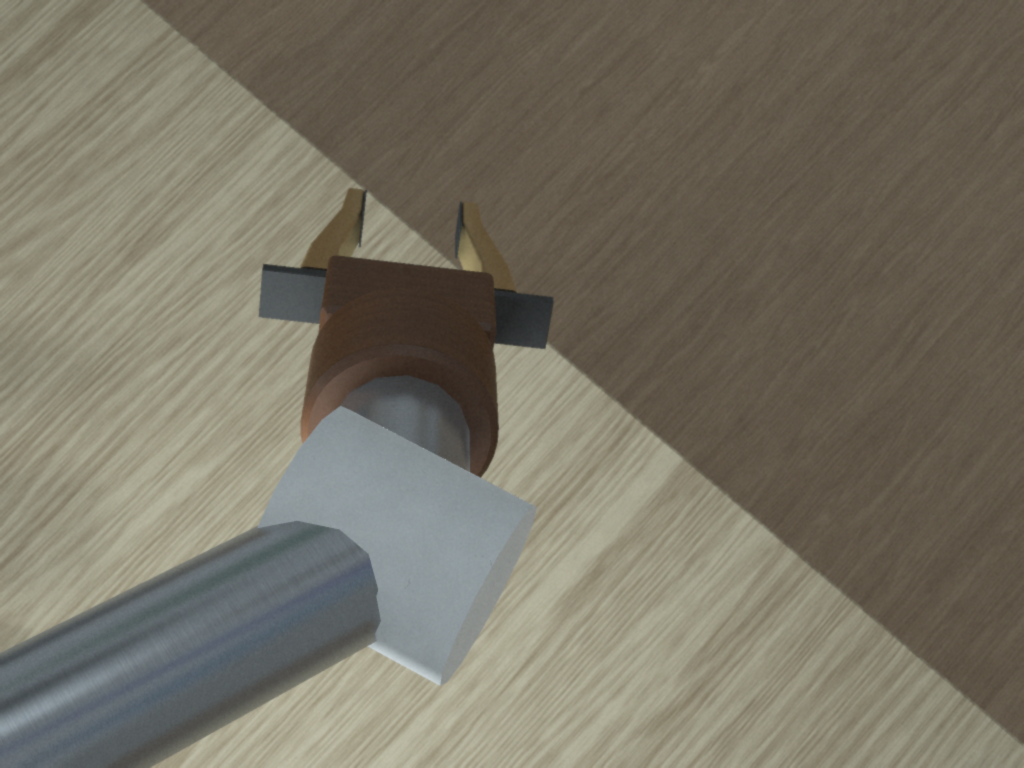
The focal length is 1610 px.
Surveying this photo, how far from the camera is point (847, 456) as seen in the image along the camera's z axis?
5.832 feet

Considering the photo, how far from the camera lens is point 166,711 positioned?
0.476m

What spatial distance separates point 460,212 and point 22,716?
377 millimetres

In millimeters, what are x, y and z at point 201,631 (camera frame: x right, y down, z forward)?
(-93, 74, 484)

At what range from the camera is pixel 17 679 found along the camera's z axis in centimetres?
46.4

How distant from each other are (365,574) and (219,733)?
1.670 feet

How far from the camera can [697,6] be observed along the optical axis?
1955 millimetres

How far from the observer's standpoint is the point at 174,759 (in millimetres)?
975

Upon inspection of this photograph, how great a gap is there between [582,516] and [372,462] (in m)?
0.507

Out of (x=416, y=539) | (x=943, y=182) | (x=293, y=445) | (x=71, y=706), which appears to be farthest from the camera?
(x=943, y=182)

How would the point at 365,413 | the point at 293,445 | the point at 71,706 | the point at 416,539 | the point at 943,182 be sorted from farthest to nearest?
the point at 943,182 → the point at 293,445 → the point at 365,413 → the point at 416,539 → the point at 71,706

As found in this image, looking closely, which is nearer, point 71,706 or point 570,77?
point 71,706

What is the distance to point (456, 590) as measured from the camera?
0.508 meters

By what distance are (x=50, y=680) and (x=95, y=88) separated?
0.732 m

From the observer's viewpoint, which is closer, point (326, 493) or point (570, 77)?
point (326, 493)

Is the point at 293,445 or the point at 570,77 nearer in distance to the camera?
the point at 293,445

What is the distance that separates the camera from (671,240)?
6.101 feet

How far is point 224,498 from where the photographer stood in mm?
1025

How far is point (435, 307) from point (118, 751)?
222 mm

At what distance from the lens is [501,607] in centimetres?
100.2

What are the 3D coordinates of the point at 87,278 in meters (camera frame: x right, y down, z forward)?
(-0.282, -0.070, 1.073)

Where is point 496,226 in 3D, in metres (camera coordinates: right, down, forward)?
(-0.018, -0.182, 1.867)

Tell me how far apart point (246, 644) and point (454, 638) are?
0.065 meters
